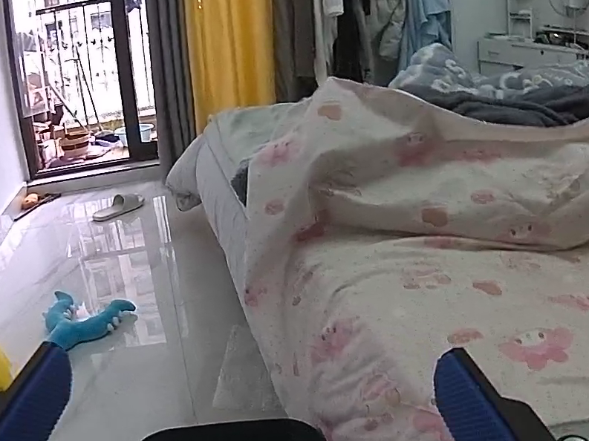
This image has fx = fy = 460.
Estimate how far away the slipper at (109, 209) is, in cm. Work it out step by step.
Real size ~ 23.7 cm
Edge pixels: (91, 218), (140, 195)
Size in pixels = sqrt((140 - 91)**2 + (218 - 195)**2) = 54 px
Depth = focal length * real size / size in pixels = 460 * 23.7 / 54 = 201.9 cm
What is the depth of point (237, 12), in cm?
198.9
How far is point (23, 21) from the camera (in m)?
2.21
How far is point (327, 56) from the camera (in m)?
1.95
